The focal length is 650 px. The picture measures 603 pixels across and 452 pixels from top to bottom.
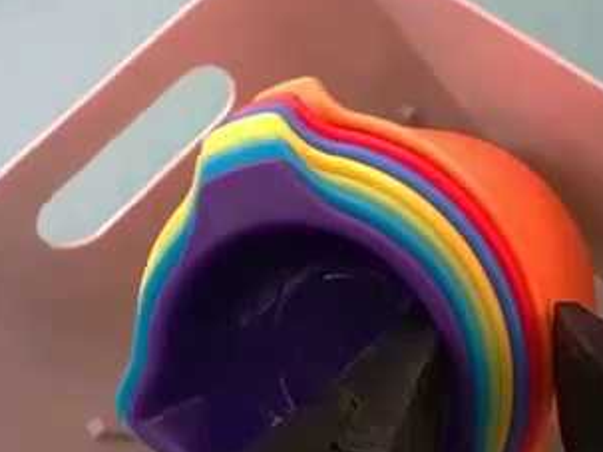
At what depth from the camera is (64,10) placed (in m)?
0.290

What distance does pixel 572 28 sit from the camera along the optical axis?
0.206 metres

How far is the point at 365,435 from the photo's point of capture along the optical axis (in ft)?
0.207

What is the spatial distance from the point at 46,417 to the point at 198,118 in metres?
0.117

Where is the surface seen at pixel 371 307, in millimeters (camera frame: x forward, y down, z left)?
(115, 15, -13)

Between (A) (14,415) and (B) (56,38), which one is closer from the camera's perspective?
(A) (14,415)

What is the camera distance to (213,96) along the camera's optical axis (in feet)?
0.809

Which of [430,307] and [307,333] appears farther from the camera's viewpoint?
[307,333]

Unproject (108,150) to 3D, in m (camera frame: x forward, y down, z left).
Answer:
(0.253, -0.028, 0.068)

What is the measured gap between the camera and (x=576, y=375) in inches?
3.29

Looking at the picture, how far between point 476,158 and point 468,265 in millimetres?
23

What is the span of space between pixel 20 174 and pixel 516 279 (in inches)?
4.31

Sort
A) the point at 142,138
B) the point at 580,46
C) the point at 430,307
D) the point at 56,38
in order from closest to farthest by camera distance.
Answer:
the point at 430,307, the point at 580,46, the point at 142,138, the point at 56,38

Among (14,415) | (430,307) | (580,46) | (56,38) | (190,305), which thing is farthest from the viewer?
(56,38)

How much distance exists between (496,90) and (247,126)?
67 mm

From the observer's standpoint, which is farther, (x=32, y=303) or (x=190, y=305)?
(x=32, y=303)

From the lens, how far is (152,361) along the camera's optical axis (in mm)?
114

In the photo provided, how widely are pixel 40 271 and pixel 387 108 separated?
0.099 meters

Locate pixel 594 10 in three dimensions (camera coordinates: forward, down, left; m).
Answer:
(0.205, -0.074, -0.100)

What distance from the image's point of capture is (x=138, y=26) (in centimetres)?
27.3

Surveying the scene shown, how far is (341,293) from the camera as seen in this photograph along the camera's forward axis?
118 mm

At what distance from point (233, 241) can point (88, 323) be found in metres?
0.082

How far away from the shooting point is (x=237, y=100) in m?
0.169
